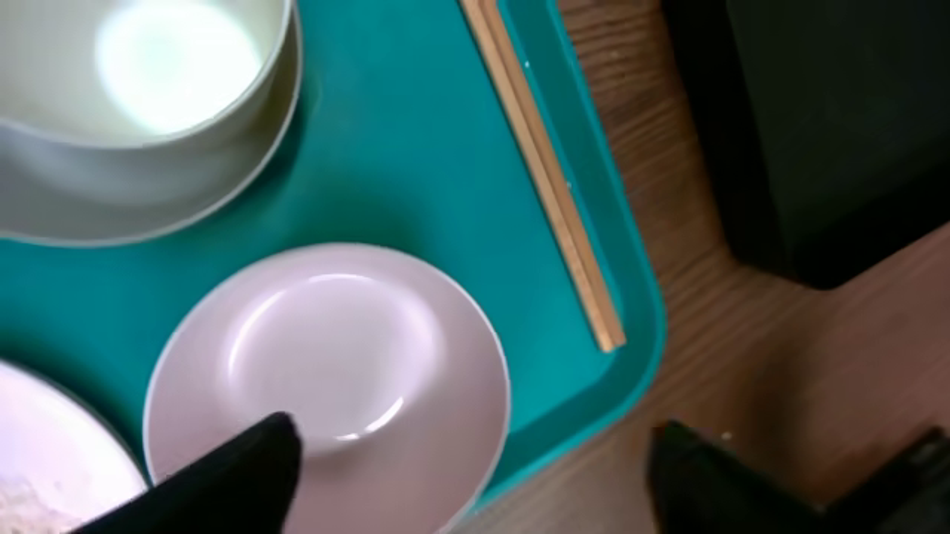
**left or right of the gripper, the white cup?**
left

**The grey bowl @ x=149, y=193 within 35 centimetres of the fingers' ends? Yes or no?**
yes

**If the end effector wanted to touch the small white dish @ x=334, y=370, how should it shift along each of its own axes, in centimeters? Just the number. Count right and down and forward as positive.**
(-6.0, 5.8, 9.5)

